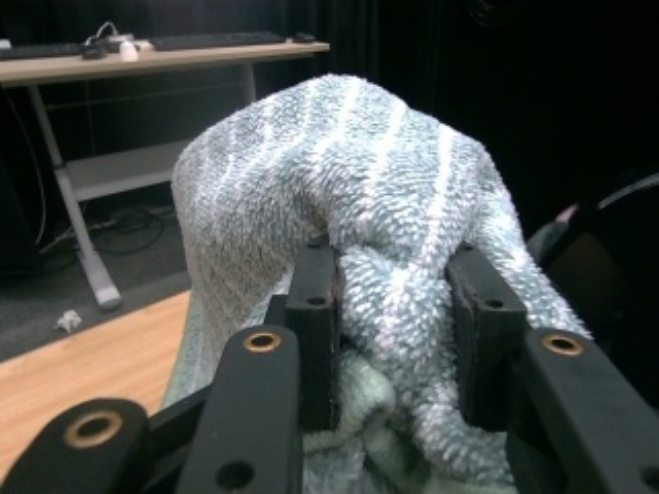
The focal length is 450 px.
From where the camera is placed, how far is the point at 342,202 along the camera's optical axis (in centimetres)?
9.4

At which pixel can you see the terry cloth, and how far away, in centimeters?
(359, 206), 9.2 centimeters

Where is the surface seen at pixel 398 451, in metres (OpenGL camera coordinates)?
(0.013, -0.040, -0.086)

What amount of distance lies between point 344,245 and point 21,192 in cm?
163.8

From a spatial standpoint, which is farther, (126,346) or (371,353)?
(126,346)

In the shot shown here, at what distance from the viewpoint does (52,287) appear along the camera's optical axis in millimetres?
1598

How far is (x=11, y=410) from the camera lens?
1.134 ft

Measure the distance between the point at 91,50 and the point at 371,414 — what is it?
1.485 metres

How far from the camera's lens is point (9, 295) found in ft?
5.121

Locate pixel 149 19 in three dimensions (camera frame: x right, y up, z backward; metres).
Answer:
(-0.625, 0.791, -1.564)

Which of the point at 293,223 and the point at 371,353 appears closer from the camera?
the point at 371,353

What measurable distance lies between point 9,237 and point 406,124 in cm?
161.1

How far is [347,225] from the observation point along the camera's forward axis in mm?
93

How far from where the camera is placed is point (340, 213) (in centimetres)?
9.4

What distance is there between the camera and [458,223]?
3.69 inches

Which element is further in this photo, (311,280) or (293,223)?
(293,223)

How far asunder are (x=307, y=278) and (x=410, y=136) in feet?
0.156

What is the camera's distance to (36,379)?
372 millimetres
